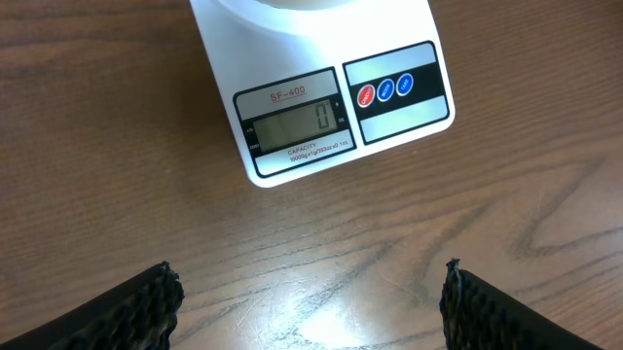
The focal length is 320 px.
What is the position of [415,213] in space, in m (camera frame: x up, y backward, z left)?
(-0.028, -0.233, -0.074)

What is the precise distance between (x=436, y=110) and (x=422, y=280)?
0.124 meters

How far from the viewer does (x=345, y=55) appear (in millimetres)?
205

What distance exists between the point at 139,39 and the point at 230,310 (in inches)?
7.38

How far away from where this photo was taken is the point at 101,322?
0.064m

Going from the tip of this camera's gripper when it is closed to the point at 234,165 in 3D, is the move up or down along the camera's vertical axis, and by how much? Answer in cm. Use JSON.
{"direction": "up", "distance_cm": 4.0}

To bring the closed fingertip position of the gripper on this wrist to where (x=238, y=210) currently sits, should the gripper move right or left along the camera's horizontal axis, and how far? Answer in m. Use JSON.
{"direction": "left", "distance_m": 0.050}

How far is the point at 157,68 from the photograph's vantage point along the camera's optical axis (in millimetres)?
205

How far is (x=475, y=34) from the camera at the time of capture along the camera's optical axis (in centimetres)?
24.6

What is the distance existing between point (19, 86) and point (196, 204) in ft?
0.417

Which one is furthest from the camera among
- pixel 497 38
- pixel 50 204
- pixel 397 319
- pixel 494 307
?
pixel 497 38

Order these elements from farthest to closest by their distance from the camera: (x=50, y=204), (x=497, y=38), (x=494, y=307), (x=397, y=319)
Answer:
(x=497, y=38) > (x=397, y=319) > (x=50, y=204) > (x=494, y=307)

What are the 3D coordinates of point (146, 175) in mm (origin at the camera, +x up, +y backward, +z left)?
(0, -202, 108)

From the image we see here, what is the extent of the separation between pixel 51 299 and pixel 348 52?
241mm

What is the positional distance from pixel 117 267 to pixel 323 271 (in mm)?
133

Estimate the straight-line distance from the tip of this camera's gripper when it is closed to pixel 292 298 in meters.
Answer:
0.131

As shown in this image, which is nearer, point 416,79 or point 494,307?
point 494,307

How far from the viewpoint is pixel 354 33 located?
20.5 centimetres

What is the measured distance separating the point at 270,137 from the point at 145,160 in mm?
82

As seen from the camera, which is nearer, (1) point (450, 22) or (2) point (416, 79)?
(2) point (416, 79)

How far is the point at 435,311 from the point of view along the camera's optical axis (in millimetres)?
233

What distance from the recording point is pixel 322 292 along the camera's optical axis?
0.720ft

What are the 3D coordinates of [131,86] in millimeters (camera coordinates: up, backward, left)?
(58, -202, 117)

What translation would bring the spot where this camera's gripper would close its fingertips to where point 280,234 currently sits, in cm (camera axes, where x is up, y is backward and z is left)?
(-0.7, -12.0, 2.2)

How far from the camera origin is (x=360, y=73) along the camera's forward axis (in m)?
0.207

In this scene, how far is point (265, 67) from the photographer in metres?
0.195

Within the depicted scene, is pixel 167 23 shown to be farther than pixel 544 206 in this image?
No
